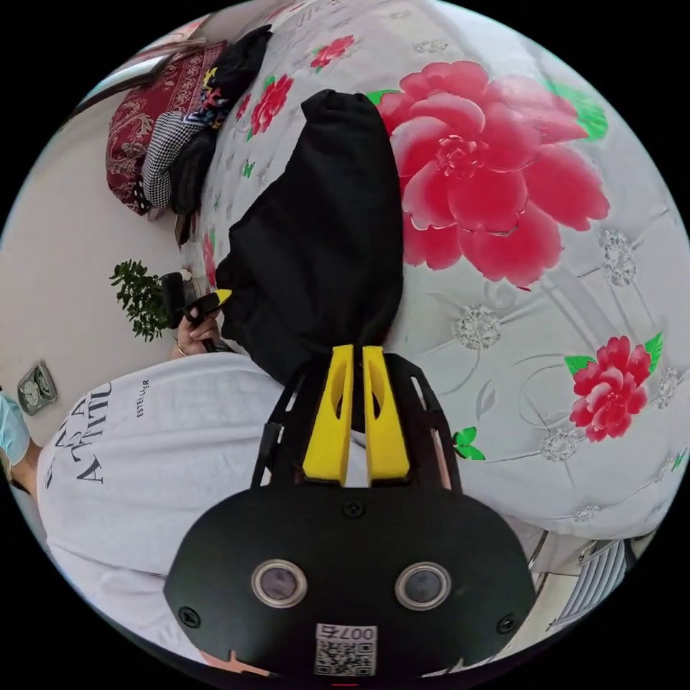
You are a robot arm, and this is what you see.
**Question:** Verify: the spot at pixel x=181, y=235 has smaller depth from the camera than the spot at pixel x=468, y=247.
**Answer:** no

**Question:** What depth does the camera see the spot at pixel x=499, y=301 at? Measure in cm.
**Answer:** 14.2 centimetres

**Question:** how far is it the spot at pixel x=473, y=466 to the spot at pixel x=181, y=235
Measure in cm.
**Answer:** 184.8 centimetres

**Question:** What distance is the spot at pixel x=481, y=243 from the camera at? Measure in cm.
**Answer:** 13.5 centimetres

**Question:** How far from the spot at pixel x=499, y=301 is the spot at pixel x=401, y=310? Measure in cm.
**Answer:** 10.3 centimetres

**Question:** Tell me whether the spot at pixel x=401, y=310 is closer to the camera than the spot at pixel x=494, y=335.
**Answer:** no

